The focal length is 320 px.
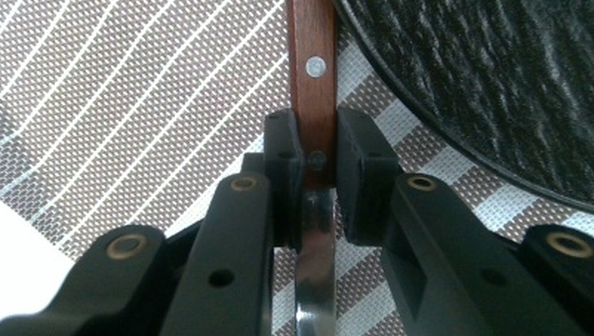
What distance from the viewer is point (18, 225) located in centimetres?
12.1

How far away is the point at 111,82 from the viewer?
4.23 inches

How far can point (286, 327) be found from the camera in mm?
121

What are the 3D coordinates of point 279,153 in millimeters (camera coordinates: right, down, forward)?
(-4, -4, 79)

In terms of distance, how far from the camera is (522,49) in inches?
3.36

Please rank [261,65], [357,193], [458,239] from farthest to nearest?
[261,65] → [357,193] → [458,239]

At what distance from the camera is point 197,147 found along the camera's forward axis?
0.110 meters

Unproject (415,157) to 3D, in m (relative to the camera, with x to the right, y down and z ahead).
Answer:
(0.039, -0.003, 0.106)

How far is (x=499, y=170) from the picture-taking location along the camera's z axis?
3.19 inches

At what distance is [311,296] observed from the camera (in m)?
0.101

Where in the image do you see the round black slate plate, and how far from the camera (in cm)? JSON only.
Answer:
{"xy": [498, 79], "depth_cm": 8.4}

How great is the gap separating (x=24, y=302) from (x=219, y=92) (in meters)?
0.118

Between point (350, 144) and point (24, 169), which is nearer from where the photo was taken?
point (350, 144)

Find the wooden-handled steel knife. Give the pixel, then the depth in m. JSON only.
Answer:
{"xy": [313, 79], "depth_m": 0.090}

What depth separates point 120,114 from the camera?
110 mm

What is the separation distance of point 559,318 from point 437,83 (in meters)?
0.057

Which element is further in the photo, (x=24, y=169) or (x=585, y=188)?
(x=24, y=169)

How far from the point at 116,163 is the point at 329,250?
8.0cm

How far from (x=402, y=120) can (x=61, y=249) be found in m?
0.134

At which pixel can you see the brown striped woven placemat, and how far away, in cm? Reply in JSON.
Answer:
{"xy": [128, 101], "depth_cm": 10.8}
